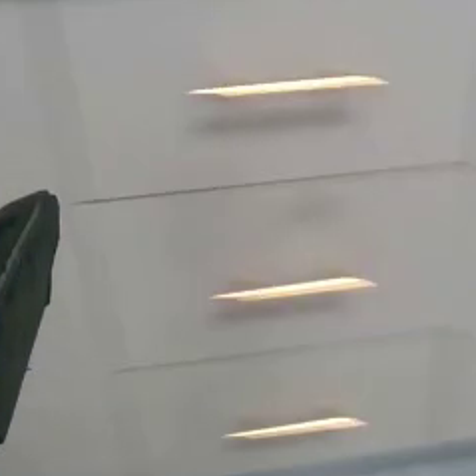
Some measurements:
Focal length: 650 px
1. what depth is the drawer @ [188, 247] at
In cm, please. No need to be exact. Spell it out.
Sixty-two centimetres.
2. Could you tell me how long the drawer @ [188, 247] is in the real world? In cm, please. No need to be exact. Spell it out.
Thirty-six centimetres.
